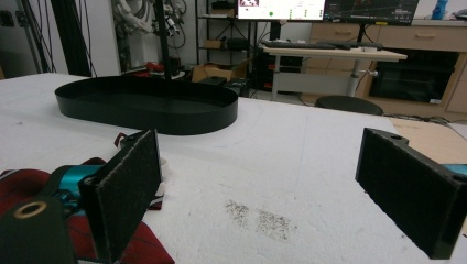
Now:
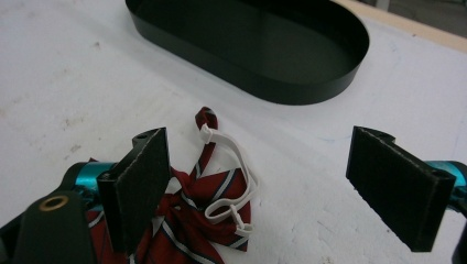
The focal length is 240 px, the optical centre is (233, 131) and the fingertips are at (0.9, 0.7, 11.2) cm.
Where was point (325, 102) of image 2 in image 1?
[217, 132]
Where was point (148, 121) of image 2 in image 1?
[68, 156]
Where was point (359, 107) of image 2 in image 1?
[242, 130]
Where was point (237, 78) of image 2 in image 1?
[149, 125]
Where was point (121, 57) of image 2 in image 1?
[44, 127]
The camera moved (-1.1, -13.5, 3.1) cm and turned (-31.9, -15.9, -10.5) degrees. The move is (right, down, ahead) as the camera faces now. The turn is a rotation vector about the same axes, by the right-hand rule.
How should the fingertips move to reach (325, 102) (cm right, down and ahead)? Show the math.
Same point in image 1: (217, 132)
Lens distortion: small
With the camera's turn undone = (217, 132) rotated by (31.9, 15.9, 10.5) degrees = (304, -16)
Parallax in y = -16 - 102 = -118 px
Pixels from centre = -16 - 131 = -147 px
Depth = (focal length × move down - pixels from centre × move ahead) / parallax = (240 × (-13.5) - (-147) × 3.1) / (-118) = (-3240 - (-455.7)) / (-118) = -2784.3 / (-118) = 23.6 cm
Right of the camera = (x - centre x) × depth / focal length = (325 - 233) × 23.6 / 240 = 9.0 cm
Down from the camera = (y - centre y) × depth / focal length = (102 - 131) × 23.6 / 240 = -2.9 cm
Offset = (right, down, depth) - fingertips = (9.0, -2.9, 23.6) - (0.9, 0.7, 11.2) = (8.1, -3.6, 12.4) cm
Between the fingers? no
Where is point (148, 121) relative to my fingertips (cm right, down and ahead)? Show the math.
Same point in image 1: (68, 156)
Lens distortion: small
With the camera's turn undone = (68, 156) rotated by (31.9, 15.9, 10.5) degrees = (149, -5)
Parallax in y = -5 - 121 = -126 px
Pixels from centre = -5 - 131 = -136 px
Depth = (focal length × move down - pixels from centre × move ahead) / parallax = (240 × (-13.5) - (-136) × 3.1) / (-126) = (-3240 - (-421.6)) / (-126) = -2818.4 / (-126) = 22.4 cm
Right of the camera = (x - centre x) × depth / focal length = (148 - 233) × 22.4 / 240 = -7.9 cm
Down from the camera = (y - centre y) × depth / focal length = (121 - 131) × 22.4 / 240 = -0.9 cm
Offset = (right, down, depth) - fingertips = (-7.9, -0.9, 22.4) - (0.9, 0.7, 11.2) = (-8.8, -1.6, 11.2) cm
Between the fingers? no
